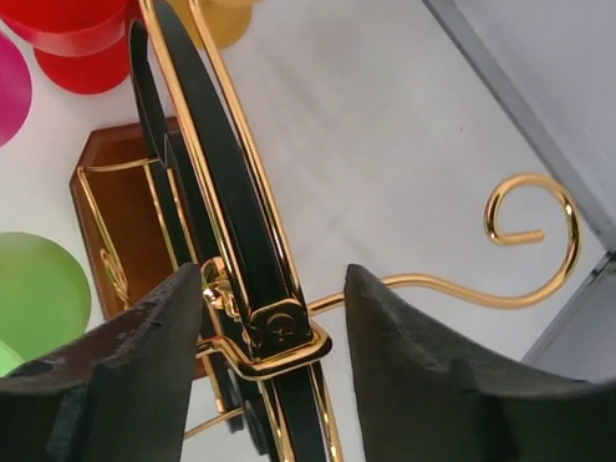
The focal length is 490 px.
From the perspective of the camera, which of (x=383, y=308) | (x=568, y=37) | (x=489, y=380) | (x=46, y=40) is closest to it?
(x=489, y=380)

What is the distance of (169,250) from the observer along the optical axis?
1.269ft

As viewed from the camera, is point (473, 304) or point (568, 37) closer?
point (568, 37)

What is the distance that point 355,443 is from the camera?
1.583 ft

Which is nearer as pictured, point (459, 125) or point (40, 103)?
point (40, 103)

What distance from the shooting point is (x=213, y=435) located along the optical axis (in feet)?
1.41

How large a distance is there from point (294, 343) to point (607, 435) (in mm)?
98

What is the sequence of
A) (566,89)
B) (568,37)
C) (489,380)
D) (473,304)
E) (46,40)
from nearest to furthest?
(489,380) → (46,40) → (568,37) → (566,89) → (473,304)

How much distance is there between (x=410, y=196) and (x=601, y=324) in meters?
0.28

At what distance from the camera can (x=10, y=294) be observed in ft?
0.63

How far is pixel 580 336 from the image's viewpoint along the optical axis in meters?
0.57

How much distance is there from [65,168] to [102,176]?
0.102 ft

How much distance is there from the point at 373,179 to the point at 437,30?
15.9 centimetres

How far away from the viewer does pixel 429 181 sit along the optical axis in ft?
1.59

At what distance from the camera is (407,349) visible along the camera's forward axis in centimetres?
8.6

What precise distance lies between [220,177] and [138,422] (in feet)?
0.24

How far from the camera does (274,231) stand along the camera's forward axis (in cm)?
13.5

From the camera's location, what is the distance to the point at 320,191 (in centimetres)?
44.4

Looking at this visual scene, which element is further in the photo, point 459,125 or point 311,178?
point 459,125

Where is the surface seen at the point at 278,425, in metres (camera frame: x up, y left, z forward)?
(-0.053, 0.008, 0.134)

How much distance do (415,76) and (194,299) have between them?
40.0cm

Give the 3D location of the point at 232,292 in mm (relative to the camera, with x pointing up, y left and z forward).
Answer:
(-16, 21, 131)

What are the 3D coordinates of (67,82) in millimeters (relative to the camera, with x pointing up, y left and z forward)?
(114, 185, 359)
